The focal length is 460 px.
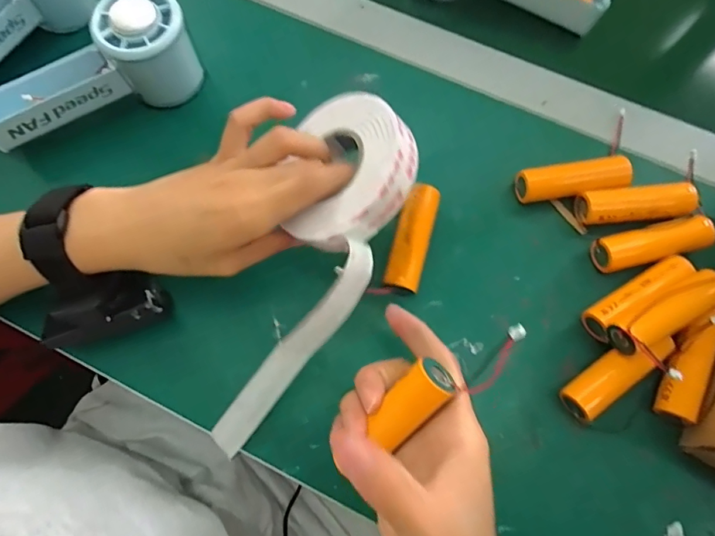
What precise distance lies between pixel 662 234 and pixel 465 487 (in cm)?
21.9

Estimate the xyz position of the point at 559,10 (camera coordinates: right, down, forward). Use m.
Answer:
(0.153, -0.195, 0.352)

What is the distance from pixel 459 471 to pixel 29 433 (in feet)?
0.916

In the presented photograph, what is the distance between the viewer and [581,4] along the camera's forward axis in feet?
1.131

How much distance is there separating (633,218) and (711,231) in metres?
0.047

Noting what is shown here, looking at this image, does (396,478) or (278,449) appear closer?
(396,478)

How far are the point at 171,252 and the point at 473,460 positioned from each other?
18.0cm

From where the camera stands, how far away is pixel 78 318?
0.264m

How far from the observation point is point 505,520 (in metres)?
0.268

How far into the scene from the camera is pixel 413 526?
17.4 cm

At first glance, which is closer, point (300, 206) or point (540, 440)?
point (300, 206)

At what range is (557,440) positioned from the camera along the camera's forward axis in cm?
28.3

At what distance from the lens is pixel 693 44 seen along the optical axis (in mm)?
587

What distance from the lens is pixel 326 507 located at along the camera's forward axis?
0.454 meters

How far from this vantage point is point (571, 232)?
1.050ft

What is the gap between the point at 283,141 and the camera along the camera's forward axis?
0.797 ft

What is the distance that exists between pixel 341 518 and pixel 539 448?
251 mm

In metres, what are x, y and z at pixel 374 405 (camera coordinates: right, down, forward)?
(0.008, 0.066, 0.220)

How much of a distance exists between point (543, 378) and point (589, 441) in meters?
0.043

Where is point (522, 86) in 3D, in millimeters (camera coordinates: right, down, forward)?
(124, -137, 351)

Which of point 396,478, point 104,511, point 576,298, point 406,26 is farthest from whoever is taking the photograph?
point 406,26

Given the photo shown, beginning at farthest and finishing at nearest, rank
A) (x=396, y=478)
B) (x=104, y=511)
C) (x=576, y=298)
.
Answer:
(x=576, y=298) > (x=104, y=511) > (x=396, y=478)

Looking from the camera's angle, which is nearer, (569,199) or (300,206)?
(300,206)
